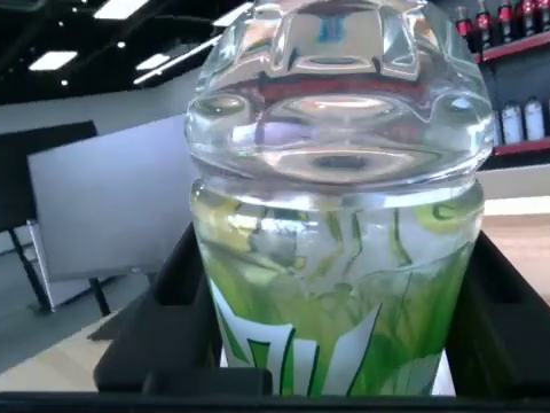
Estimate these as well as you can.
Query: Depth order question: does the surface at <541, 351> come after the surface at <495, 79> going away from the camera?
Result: No.
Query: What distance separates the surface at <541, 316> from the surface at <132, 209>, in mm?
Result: ~768 mm.
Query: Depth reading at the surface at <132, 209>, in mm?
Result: ~766 mm.
